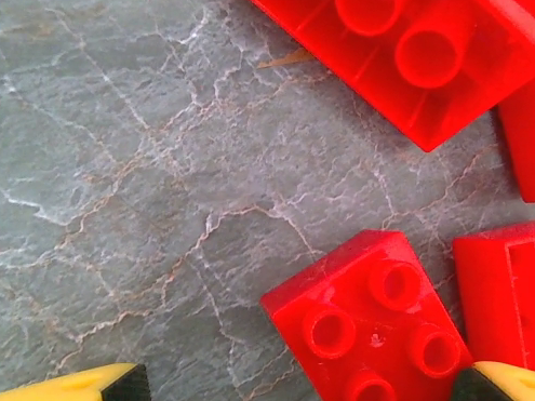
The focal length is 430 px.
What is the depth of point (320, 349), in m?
0.081
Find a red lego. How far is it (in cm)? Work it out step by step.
Location: (366, 326)
Opposite edges: (313, 383), (441, 302)
Span in pixels = sqrt((441 - 313)^2 + (383 - 302)^2) = 151 px
Real span ≈ 3.0 cm
Depth = focal length * real span / span in pixels = 430 * 3.0 / 151 = 8.5 cm
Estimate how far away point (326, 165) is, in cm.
10.2
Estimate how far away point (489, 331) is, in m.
0.100
